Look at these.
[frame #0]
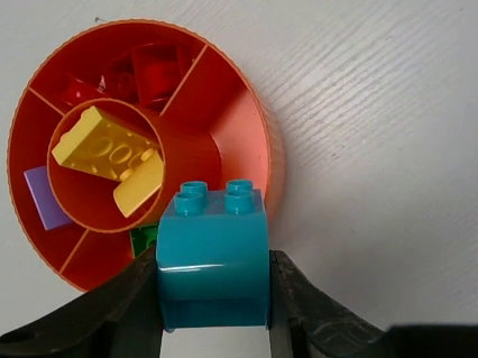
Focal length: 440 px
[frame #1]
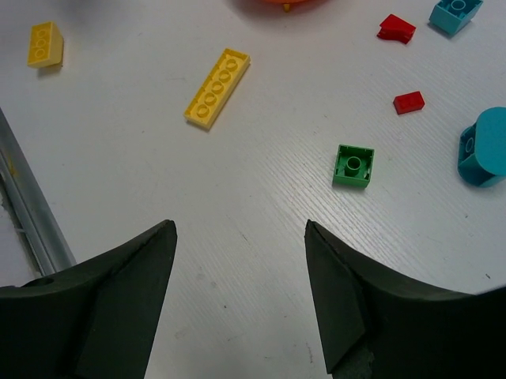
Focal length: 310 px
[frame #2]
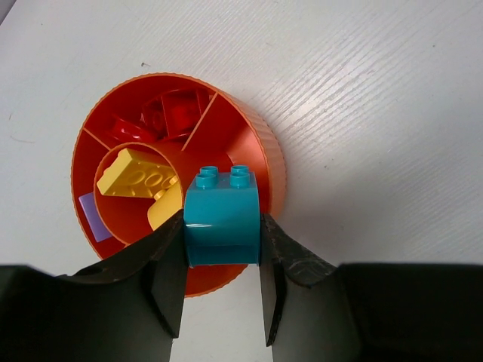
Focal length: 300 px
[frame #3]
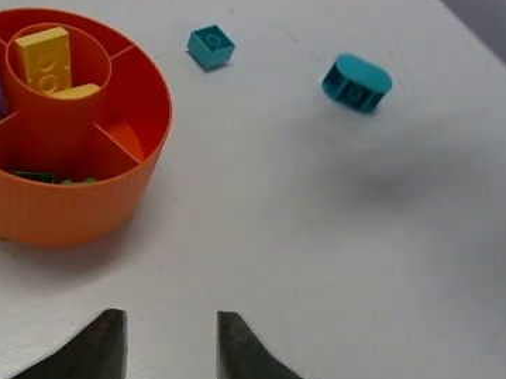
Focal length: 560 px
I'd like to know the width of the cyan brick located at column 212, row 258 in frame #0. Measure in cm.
3.3 cm
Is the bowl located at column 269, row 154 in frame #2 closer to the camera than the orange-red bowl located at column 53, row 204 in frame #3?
Yes
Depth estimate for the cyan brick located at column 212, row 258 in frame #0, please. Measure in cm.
13.0 cm
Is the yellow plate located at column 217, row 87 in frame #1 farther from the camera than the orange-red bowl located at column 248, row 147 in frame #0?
Yes
